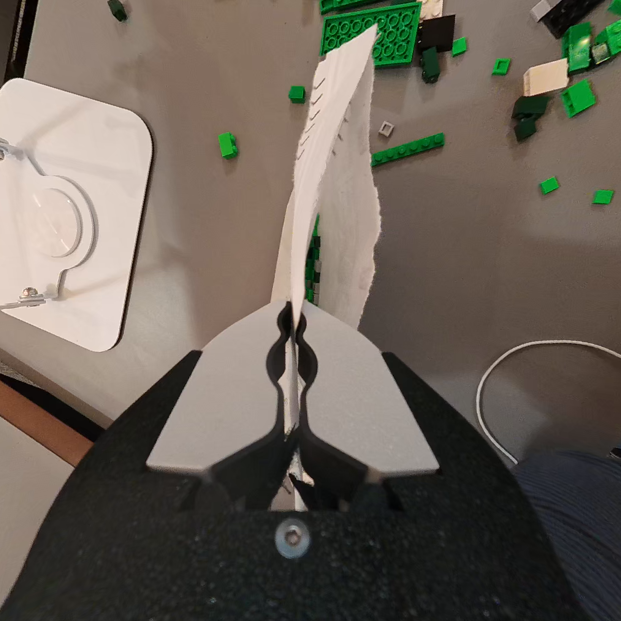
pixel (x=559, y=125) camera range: 21.7 centimetres.
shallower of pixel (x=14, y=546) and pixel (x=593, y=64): Pixel (x=593, y=64).
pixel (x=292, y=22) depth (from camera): 23.3 centimetres.
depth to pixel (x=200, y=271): 27.3 centimetres.
